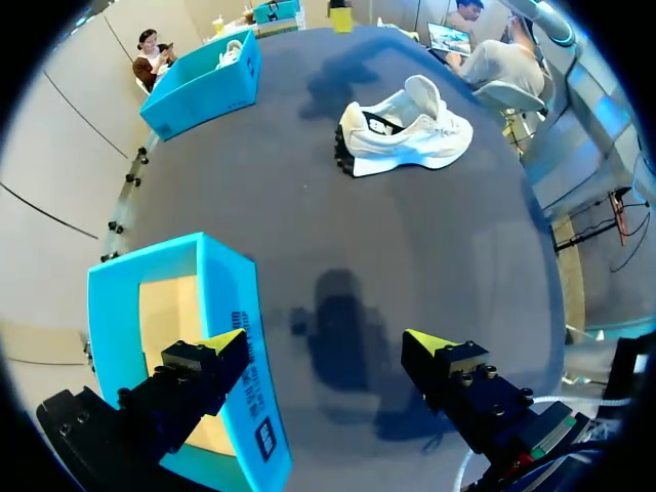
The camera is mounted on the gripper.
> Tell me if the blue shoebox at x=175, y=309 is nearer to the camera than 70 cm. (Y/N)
Y
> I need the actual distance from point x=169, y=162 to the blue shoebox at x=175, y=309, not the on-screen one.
36.9 cm
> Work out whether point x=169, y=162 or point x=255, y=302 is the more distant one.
point x=169, y=162
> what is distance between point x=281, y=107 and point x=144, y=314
55.0 cm
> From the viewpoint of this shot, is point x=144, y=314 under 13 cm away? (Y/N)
N
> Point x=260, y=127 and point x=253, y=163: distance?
10.6 cm
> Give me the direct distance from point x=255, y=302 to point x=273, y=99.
47.2 cm
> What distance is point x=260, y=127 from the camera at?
40.7 cm
